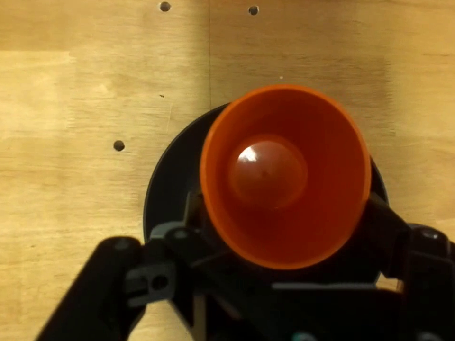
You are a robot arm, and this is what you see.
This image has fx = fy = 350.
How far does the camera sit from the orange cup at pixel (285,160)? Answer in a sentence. The orange cup at pixel (285,160) is at a depth of 219 mm.
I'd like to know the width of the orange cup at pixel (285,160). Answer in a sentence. From the image, the width of the orange cup at pixel (285,160) is estimated at 76 mm.
